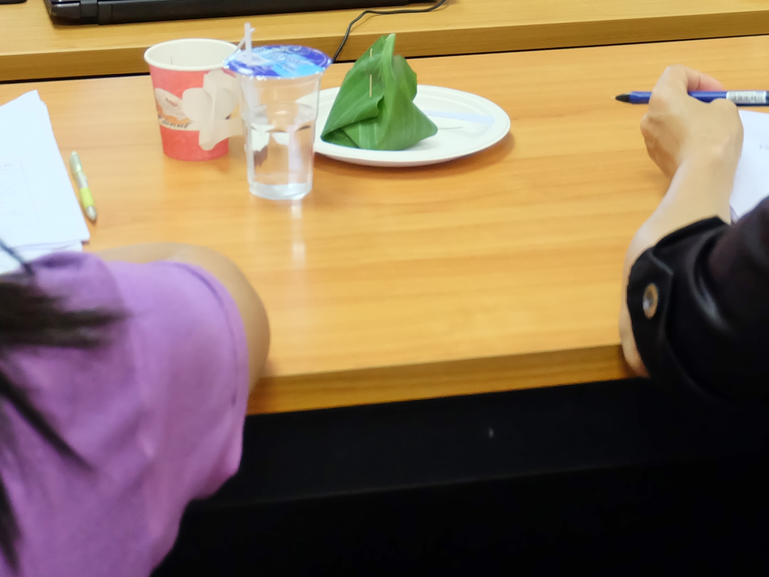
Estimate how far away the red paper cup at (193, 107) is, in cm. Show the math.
Endpoints: (193, 38), (193, 161)
Physical span ≈ 9.5 cm
Apparent span = 161 - 38 = 123 px
Focal length ≈ 2190 px
Distance from the camera = focal length * physical span / apparent span = 2190 * 9.5 / 123 = 169.1 cm
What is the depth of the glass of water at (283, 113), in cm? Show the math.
Endpoints: (277, 45), (277, 199)
Physical span ≈ 11.4 cm
Apparent span = 199 - 45 = 154 px
Distance from the camera = focal length * physical span / apparent span = 2190 * 11.4 / 154 = 162.1 cm
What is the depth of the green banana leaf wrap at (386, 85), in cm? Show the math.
Endpoints: (385, 35), (385, 150)
Physical span ≈ 8.9 cm
Apparent span = 150 - 35 = 115 px
Distance from the camera = focal length * physical span / apparent span = 2190 * 8.9 / 115 = 169.5 cm
